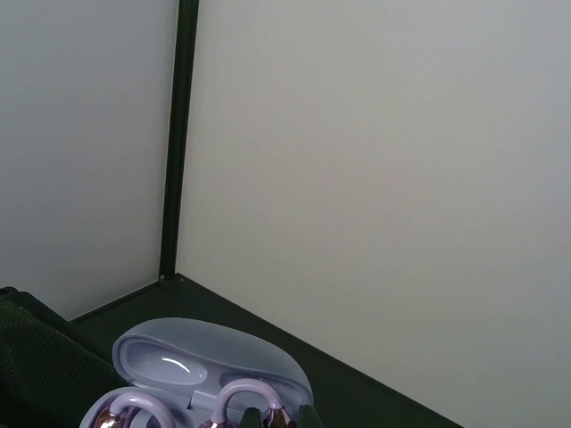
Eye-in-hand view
Operator: When you look at this picture and think about how far things are from the camera, which would you say is nearer, the spot at pixel <107, 39> or the spot at pixel <8, 102>? Reply in plain English.
Robot: Pretty sure it's the spot at pixel <8, 102>.
Operator: Distance from camera: which is greater, the spot at pixel <395, 78> or the spot at pixel <246, 319>? Reply in plain English.
Robot: The spot at pixel <246, 319> is further.
Operator: What depth would a depth sensor at the camera report for the spot at pixel <378, 253> (centimeters)? Roughly is fine. Reply in plain English.
Robot: Estimated at 70 cm.
Operator: How much farther off is the spot at pixel <21, 233> than the spot at pixel <475, 74> (centimeters)? Roughly is fine. Reply in plain English.
Robot: Around 9 cm deeper.
